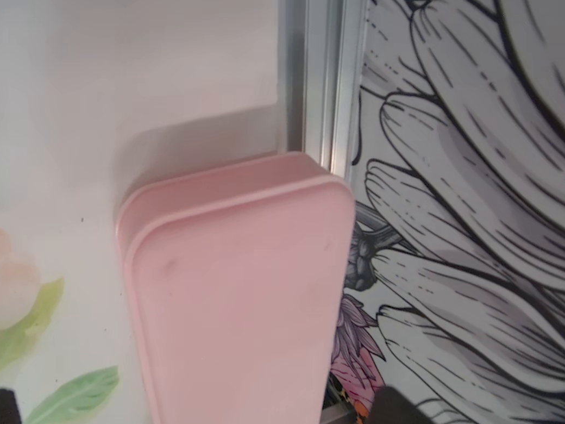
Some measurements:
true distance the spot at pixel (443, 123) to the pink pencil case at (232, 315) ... 0.113 m
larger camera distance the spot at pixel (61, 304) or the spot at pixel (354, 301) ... The spot at pixel (354, 301)
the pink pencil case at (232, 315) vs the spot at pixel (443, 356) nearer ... The pink pencil case at (232, 315)
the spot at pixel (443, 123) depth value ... 0.170 m
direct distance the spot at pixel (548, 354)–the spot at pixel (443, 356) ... 0.054 m
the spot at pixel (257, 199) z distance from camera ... 0.126 m
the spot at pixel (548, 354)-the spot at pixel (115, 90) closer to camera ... The spot at pixel (115, 90)
